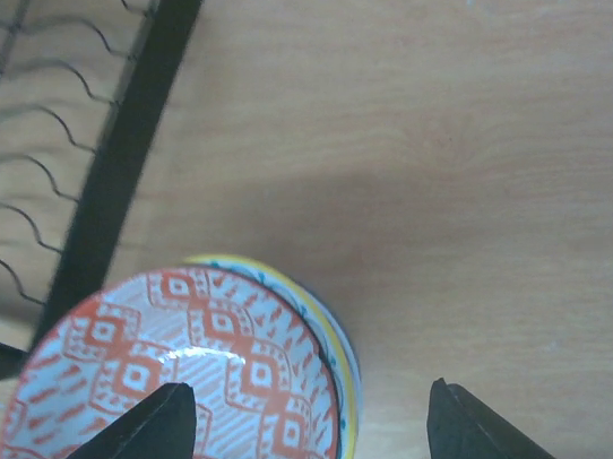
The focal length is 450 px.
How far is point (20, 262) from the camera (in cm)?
31.1
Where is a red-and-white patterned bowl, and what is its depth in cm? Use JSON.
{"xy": [201, 327], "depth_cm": 20.0}
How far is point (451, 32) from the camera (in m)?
0.321
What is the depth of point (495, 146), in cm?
30.8
